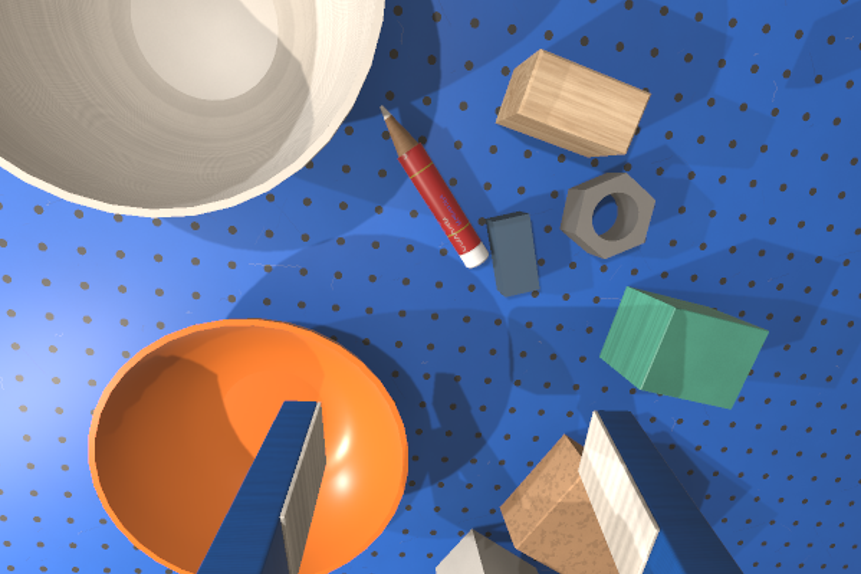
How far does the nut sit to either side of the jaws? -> Right: 10.3 cm
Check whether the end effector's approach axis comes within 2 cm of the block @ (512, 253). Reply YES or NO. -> NO
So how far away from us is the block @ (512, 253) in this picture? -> About 23.1 cm
